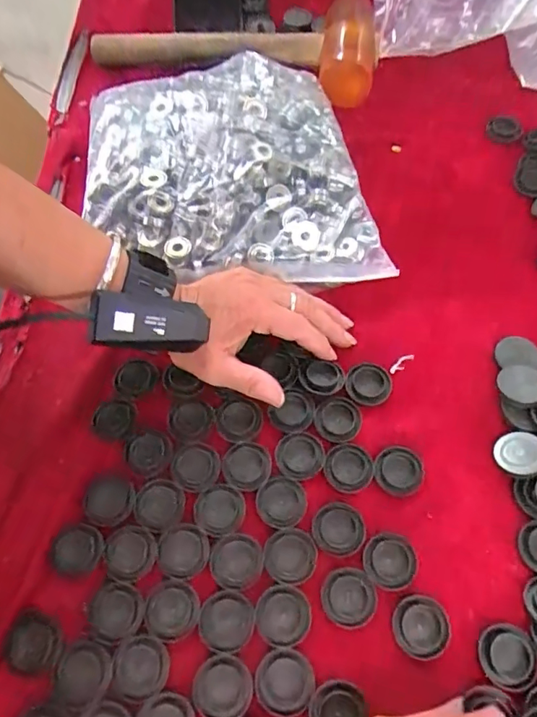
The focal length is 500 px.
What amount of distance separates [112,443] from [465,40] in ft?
1.60

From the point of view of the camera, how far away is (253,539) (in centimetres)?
32.1

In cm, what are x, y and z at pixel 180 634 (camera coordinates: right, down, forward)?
(-5.2, 16.2, 29.7)

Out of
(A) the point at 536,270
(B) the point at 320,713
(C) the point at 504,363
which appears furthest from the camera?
(A) the point at 536,270

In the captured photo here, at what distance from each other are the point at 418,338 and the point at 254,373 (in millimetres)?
130

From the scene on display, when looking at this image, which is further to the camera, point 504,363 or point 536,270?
point 536,270

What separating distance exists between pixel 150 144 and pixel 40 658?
0.38 meters

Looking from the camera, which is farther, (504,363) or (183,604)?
(504,363)

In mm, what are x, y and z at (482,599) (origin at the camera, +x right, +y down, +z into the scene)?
(129, 145, 300)

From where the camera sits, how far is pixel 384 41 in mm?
523

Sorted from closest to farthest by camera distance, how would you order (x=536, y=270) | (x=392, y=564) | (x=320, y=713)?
(x=320, y=713) < (x=392, y=564) < (x=536, y=270)

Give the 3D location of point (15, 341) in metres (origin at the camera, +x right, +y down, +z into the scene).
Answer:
(-0.197, -0.013, 0.397)

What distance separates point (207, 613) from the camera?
0.990ft

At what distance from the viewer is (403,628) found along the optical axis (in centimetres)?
29.5

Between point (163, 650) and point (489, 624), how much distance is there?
192mm

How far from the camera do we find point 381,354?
0.38 meters

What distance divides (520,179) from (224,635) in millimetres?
437

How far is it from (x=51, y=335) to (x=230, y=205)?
0.17 m

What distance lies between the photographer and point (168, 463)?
344 mm

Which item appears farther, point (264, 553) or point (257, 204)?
point (257, 204)

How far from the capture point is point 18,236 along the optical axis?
0.29m

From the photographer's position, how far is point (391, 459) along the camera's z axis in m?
0.34

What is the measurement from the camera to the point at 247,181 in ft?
1.35
